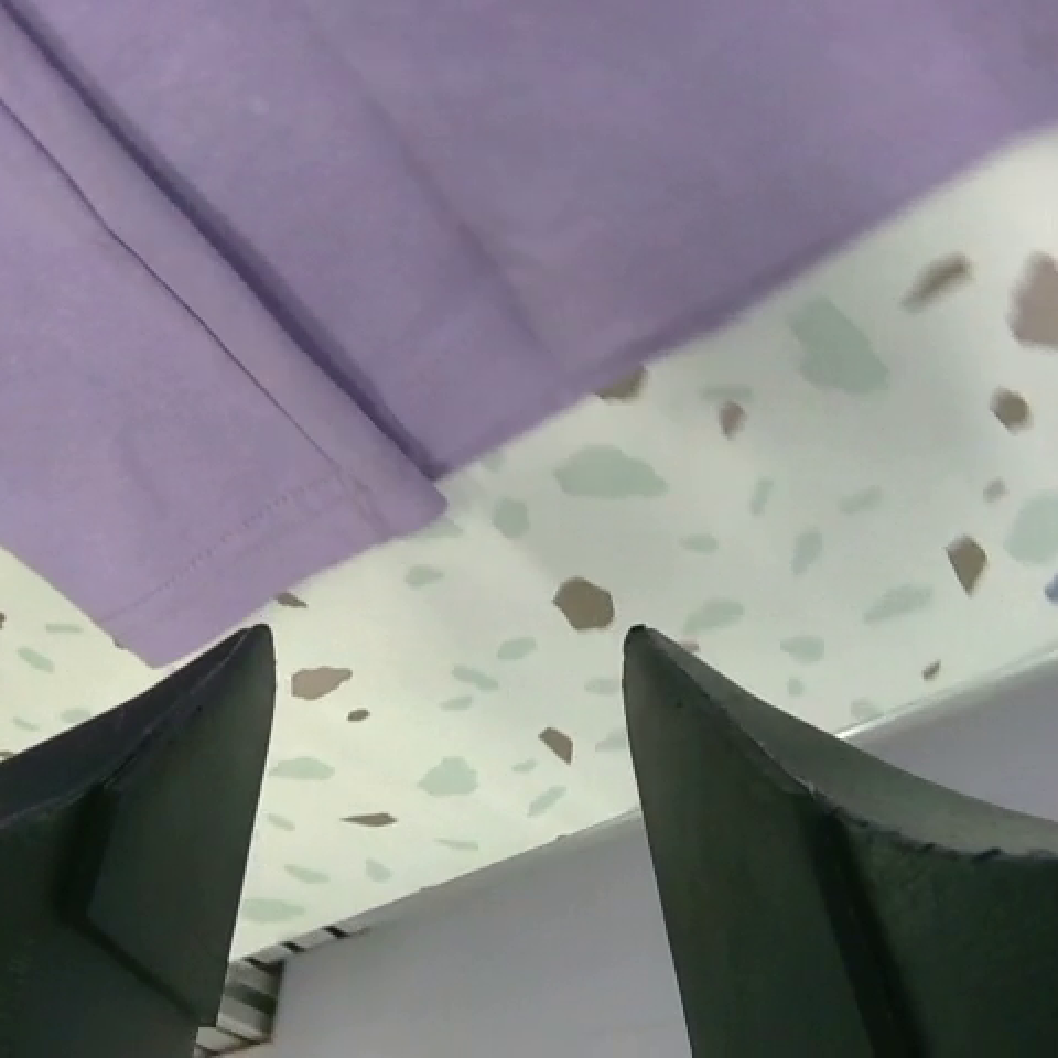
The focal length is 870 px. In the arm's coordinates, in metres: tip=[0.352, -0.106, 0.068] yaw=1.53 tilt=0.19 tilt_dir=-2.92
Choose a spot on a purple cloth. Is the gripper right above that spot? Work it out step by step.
Purple cloth: pixel (168, 281)
Spot straight below the gripper: (460, 458)
Error right in the picture ≈ -0.058 m
Error up in the picture ≈ 0.041 m
Picture right, in the arm's axes = (cos(yaw), sin(yaw)) = (cos(1.53), sin(1.53)) = (0.041, 0.999)
Picture up, in the arm's axes = (-sin(yaw), cos(yaw)) = (-0.999, 0.041)
Move = error right × picture right + error up × picture up = -0.058 × (0.041, 0.999) + 0.041 × (-0.999, 0.041) = (-0.043, -0.056) m
New position = tip + move = (0.352, -0.106) + (-0.043, -0.056) = (0.309, -0.162) m
Distance to move = √((-0.043)² + (-0.056)²) = 0.071 m
Lined up (within 0.02 m)? 0.071 ≥ 0.02, so no
